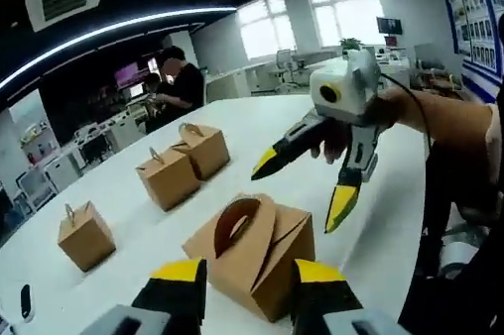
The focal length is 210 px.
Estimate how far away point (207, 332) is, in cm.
17.8
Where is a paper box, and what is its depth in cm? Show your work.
Location: (169, 177)
Endpoints: (152, 149), (183, 199)
Size in the image = √((183 − 152)² + (199 − 149)²) = 59 px
Real size ≈ 12.1 cm
Depth = focal length × real size ÷ size in the image = 210 × 12.1 ÷ 59 = 43.1 cm
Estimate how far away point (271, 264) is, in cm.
15.7
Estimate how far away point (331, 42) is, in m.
3.69
